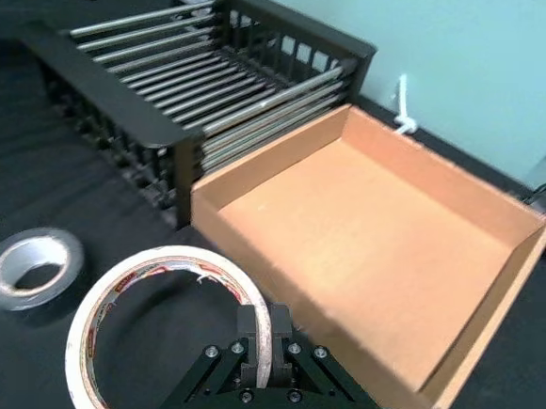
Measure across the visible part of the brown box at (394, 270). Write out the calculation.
Real span ≈ 20.1 cm
Opposite edges: (224, 168), (494, 330)
Span in pixels = √((494 - 224)² + (330 - 168)²) = 315 px
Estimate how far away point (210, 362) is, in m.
0.15
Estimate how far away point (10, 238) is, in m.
0.24
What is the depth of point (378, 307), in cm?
25.8
